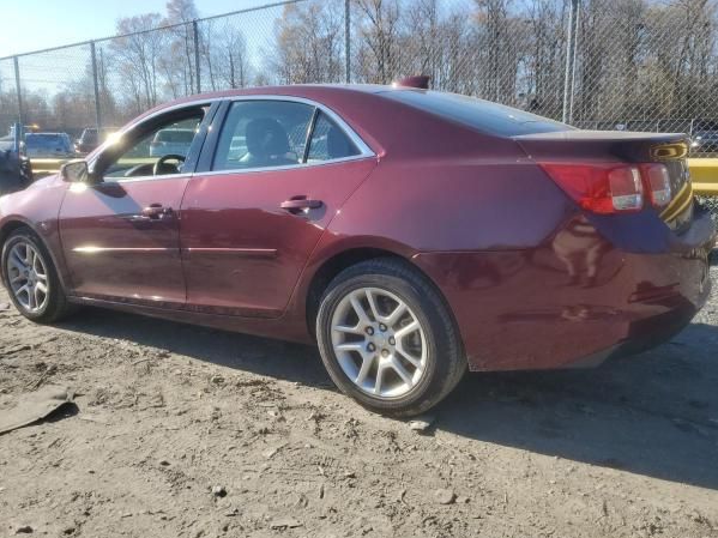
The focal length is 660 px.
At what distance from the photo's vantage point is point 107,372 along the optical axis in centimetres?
385

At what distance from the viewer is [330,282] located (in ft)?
10.8

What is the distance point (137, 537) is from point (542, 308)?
1.75m

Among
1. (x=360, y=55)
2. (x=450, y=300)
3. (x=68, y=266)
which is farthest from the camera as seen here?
(x=360, y=55)

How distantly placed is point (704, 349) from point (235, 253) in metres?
2.87

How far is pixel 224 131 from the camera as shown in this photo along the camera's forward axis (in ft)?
12.4

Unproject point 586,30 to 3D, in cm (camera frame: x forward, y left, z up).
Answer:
(664, -230, 241)

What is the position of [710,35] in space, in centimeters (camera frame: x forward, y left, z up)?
(623, -334, 222)

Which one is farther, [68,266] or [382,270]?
[68,266]

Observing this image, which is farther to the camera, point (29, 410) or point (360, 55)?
point (360, 55)

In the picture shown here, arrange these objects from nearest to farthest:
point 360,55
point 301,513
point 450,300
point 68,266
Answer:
point 301,513 < point 450,300 < point 68,266 < point 360,55

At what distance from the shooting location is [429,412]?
319cm

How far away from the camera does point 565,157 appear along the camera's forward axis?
2.67 metres

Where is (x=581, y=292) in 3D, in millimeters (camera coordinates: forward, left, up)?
(2631, -893, -96)

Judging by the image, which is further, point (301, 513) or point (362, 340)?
point (362, 340)

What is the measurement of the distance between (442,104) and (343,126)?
0.52 meters

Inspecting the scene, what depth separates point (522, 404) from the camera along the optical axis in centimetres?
331

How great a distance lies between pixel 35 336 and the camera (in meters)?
4.55

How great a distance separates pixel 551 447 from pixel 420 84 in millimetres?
2371

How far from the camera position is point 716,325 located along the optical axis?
445 cm

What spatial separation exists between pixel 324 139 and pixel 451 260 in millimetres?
984

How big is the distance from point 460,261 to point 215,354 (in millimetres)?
1993

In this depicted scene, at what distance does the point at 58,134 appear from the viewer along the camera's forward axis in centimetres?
1634
